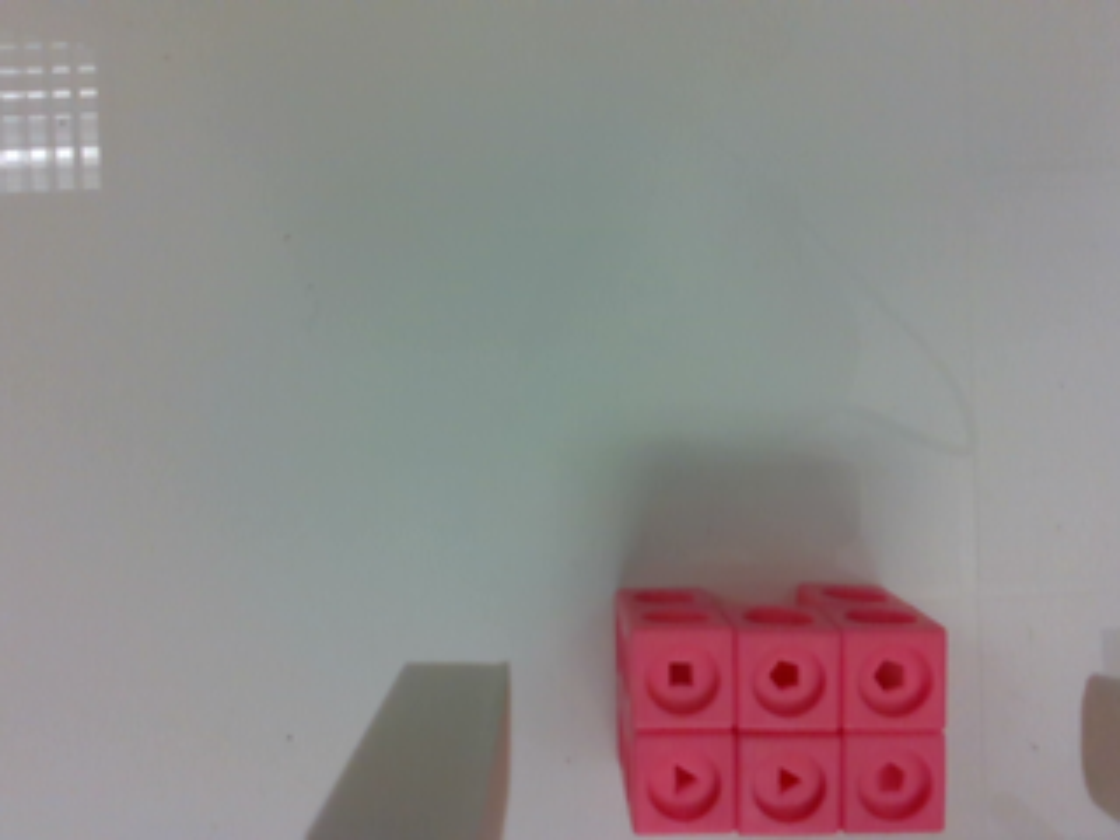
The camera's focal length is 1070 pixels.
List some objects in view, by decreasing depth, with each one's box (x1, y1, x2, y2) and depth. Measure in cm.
pink plastic cube block: [798, 581, 900, 609], 23.0 cm
pink plastic cube block: [844, 732, 945, 833], 20.7 cm
pink plastic cube block: [626, 728, 735, 833], 20.6 cm
pink plastic cube block: [738, 735, 844, 836], 20.5 cm
pink plastic cube block: [616, 592, 735, 732], 20.4 cm
pink plastic cube block: [724, 606, 840, 732], 20.4 cm
pink plastic cube block: [826, 606, 948, 732], 20.3 cm

